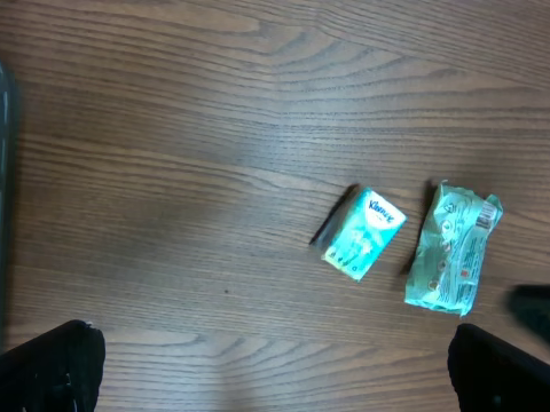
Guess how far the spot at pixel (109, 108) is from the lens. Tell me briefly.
The spot at pixel (109, 108) has a depth from the camera of 300 mm.

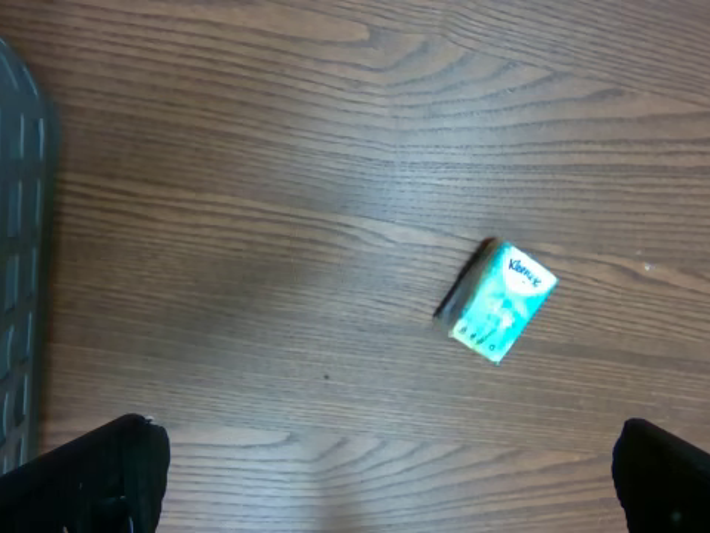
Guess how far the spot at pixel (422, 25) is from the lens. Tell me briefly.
The spot at pixel (422, 25) has a depth from the camera of 310 mm.

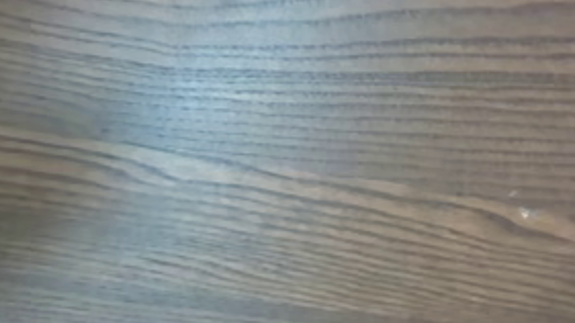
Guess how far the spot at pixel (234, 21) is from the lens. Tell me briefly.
The spot at pixel (234, 21) has a depth from the camera of 333 mm.

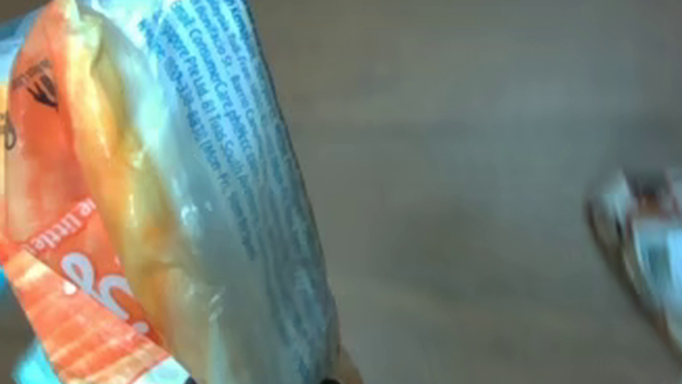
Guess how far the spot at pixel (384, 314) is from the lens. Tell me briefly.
The spot at pixel (384, 314) has a depth from the camera of 400 mm.

